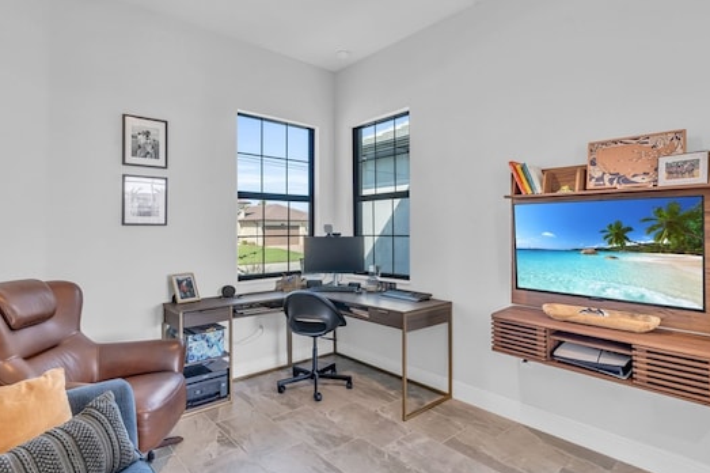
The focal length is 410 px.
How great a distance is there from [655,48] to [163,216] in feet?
11.8

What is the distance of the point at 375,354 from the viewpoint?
407cm

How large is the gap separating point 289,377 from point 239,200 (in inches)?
68.0

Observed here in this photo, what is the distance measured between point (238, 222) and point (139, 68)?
58.2 inches

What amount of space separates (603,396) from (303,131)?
3.57 metres

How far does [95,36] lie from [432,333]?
3.48 meters

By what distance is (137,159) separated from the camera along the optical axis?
330 centimetres

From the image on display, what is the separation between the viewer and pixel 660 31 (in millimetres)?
2170

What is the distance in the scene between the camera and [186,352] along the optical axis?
10.5 feet

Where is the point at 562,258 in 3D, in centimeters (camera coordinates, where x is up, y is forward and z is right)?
(-14, 254, 132)

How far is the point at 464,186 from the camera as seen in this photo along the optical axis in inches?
126

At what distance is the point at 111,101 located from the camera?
3.18 metres

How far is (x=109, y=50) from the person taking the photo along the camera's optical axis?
3151 millimetres

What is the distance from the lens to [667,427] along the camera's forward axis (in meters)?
2.19

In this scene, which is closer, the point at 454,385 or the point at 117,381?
the point at 117,381

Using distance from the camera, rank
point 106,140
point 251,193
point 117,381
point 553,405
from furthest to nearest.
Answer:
point 251,193 → point 106,140 → point 553,405 → point 117,381

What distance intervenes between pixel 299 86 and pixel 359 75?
0.63 m

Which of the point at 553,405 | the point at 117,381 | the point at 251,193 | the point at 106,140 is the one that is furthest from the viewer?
the point at 251,193

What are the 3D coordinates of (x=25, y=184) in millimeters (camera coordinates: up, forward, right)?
(340, 2763, -2114)

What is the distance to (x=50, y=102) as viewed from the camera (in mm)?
2915

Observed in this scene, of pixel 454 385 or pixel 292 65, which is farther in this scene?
pixel 292 65

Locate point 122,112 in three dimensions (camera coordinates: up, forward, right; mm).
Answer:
(956, 3228, -1771)

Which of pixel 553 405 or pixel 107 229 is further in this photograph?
pixel 107 229
